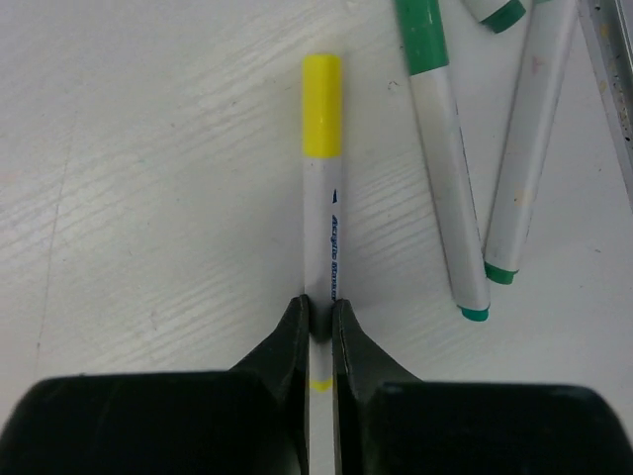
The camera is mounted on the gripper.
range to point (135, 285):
0.147 m
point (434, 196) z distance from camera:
0.139 m
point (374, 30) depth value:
0.122 m
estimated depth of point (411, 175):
0.138 m
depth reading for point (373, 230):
0.144 m
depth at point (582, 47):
0.126 m
